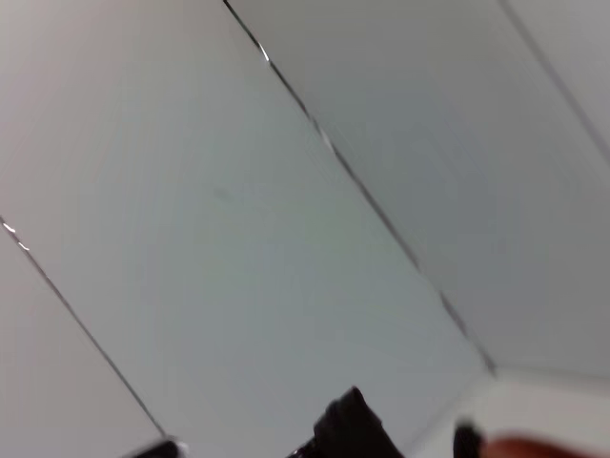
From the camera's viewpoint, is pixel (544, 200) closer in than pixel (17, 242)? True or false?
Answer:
True
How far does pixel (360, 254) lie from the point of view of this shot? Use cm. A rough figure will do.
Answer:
80 centimetres
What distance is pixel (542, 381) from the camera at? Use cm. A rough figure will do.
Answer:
70 centimetres
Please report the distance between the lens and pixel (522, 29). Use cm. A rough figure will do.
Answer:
43 centimetres
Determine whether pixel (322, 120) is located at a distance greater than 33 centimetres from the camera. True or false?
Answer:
True
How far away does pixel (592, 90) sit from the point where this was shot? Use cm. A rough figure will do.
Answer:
41 centimetres
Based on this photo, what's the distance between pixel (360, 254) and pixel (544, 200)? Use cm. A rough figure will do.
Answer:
32 centimetres
